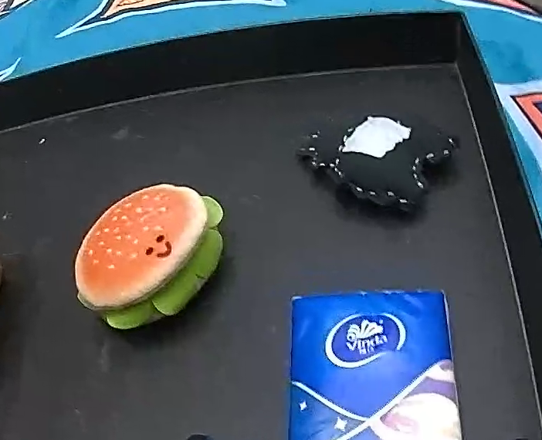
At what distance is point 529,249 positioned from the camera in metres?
0.183

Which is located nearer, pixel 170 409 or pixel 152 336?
pixel 170 409

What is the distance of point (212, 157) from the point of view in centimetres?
27.1

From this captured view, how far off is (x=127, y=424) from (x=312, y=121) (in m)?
0.163

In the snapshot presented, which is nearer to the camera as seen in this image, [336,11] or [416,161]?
[416,161]

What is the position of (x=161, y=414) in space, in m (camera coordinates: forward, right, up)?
(0.184, -0.038, -0.064)

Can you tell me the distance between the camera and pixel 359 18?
0.282 m

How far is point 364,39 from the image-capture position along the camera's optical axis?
0.289m

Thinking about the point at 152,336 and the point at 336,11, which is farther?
the point at 336,11

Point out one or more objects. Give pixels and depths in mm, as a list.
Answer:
- black tray (227, 107): 297 mm
- black stitched plush (381, 161): 223 mm
- blue tissue pack (374, 407): 128 mm
- burger plush (146, 255): 196 mm

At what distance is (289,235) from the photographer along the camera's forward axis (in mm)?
229

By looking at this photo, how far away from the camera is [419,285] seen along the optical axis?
0.202 metres

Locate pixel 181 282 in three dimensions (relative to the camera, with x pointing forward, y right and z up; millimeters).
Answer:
(199, -31, -21)

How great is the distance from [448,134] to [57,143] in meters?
0.209

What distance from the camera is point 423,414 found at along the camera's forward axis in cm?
12.4

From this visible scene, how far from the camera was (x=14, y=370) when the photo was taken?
0.209 meters

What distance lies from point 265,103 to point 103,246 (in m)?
0.126

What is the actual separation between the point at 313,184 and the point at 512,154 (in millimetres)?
85
